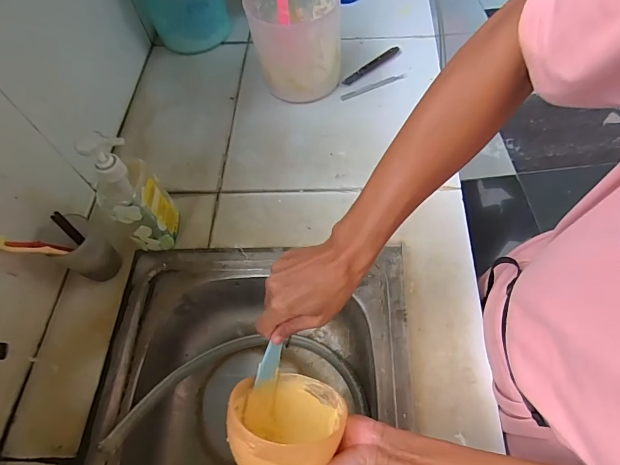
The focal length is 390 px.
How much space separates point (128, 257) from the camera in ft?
1.998

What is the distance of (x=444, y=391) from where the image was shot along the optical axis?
464mm

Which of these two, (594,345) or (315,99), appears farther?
(315,99)

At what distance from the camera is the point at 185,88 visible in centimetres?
83.5

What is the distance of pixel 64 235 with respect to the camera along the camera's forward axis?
1.835 feet

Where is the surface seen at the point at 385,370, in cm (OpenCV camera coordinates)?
(9.9, 18.1, 48.9)

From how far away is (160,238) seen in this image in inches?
22.81

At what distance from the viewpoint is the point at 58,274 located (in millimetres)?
581

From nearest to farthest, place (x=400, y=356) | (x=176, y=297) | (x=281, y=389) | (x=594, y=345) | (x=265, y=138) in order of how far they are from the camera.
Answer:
(x=594, y=345) → (x=281, y=389) → (x=400, y=356) → (x=176, y=297) → (x=265, y=138)

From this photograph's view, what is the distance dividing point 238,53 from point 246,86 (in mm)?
110

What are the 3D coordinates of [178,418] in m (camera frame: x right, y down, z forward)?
(-0.197, 0.283, 0.582)

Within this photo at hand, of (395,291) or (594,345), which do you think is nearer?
(594,345)

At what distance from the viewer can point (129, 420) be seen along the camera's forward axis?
48.0 cm

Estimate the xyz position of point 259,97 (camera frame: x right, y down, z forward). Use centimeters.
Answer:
(-9.3, -25.6, 77.3)

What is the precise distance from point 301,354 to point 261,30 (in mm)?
529

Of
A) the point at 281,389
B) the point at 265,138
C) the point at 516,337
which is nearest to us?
the point at 516,337

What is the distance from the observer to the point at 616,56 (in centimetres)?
23.1

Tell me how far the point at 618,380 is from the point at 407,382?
258mm

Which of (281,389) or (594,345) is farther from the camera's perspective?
(281,389)

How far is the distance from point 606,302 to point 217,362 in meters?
0.539

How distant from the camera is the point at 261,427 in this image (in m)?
0.398

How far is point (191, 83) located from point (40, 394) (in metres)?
0.617

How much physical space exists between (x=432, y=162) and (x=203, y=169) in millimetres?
461
